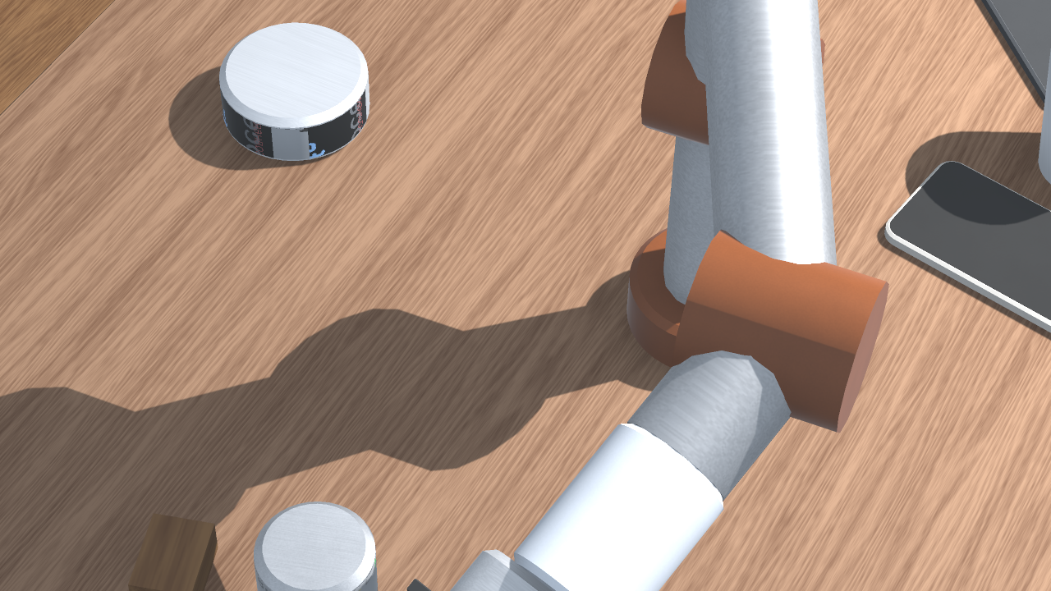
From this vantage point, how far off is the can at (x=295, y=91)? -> 1.36 m.
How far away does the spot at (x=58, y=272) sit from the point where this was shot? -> 1.32 m.
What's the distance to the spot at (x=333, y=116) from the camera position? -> 1.35 m.
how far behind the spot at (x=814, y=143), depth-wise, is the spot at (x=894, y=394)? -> 0.28 m.
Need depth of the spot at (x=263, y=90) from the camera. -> 1.36 m.
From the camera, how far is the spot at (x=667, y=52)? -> 1.14 m.
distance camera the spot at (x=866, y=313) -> 0.95 m.
